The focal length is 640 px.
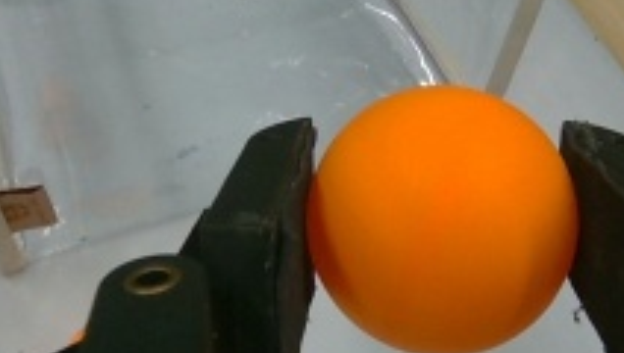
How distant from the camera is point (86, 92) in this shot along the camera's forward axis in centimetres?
35.1

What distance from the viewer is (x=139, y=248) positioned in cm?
30.7

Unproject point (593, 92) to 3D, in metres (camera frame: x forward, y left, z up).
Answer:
(0.364, -0.168, 0.050)

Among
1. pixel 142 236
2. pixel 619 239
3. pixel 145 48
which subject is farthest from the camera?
pixel 145 48

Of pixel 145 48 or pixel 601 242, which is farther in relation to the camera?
pixel 145 48

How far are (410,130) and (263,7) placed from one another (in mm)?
317

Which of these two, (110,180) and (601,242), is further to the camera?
(110,180)

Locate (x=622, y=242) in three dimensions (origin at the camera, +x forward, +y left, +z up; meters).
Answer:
(0.077, -0.039, -0.008)

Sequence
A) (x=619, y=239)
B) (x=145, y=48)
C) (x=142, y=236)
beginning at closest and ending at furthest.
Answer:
(x=619, y=239) → (x=142, y=236) → (x=145, y=48)

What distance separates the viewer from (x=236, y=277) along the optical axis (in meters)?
0.076

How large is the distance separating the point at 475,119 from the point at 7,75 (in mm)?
326

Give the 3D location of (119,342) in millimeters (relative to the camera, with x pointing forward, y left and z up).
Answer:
(64, 18, -16)

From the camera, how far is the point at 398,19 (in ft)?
1.277

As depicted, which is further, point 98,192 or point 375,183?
point 98,192

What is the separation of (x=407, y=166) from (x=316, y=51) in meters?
0.294

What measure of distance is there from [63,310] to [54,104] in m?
0.114

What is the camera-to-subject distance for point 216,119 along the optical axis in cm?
34.5

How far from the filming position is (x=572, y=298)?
0.974 ft

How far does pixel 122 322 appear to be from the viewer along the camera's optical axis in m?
0.067

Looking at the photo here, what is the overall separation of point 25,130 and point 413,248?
0.986 ft

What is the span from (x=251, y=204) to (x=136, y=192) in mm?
254

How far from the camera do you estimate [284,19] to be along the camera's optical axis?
0.385 metres

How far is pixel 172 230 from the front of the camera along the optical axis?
1.020ft
